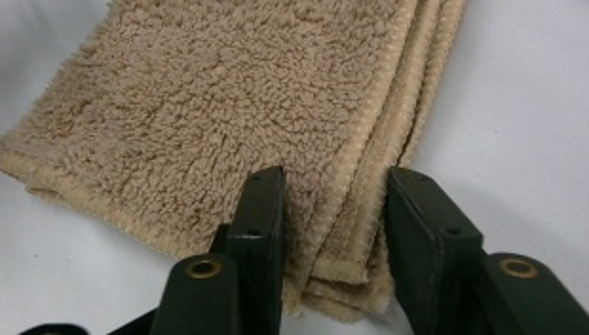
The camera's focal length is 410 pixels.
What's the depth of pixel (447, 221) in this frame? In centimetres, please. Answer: Roughly 7.1 centimetres.
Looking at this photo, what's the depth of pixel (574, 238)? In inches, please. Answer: 3.9 inches from the camera.
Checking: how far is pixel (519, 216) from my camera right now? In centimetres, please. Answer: Looks like 10.5 centimetres.
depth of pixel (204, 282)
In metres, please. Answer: Maybe 0.063 metres.
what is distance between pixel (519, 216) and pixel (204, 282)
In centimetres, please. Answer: roughly 8.4 centimetres
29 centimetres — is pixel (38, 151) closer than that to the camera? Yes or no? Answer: Yes.
